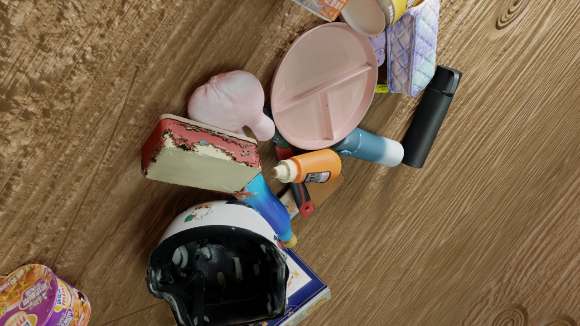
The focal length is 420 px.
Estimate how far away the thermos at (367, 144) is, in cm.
90.1
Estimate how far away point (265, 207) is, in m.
0.75
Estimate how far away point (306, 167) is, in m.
0.73
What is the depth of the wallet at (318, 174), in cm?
87.8
